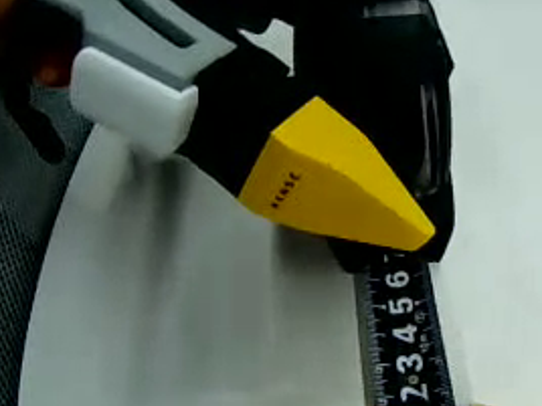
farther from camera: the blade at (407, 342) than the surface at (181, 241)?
Nope.
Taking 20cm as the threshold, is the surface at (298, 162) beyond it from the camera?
Nope.
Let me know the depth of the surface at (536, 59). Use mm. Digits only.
194
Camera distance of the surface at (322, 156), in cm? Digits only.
9.8
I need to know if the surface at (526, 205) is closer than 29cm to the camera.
Yep.
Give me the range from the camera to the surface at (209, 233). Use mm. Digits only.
184
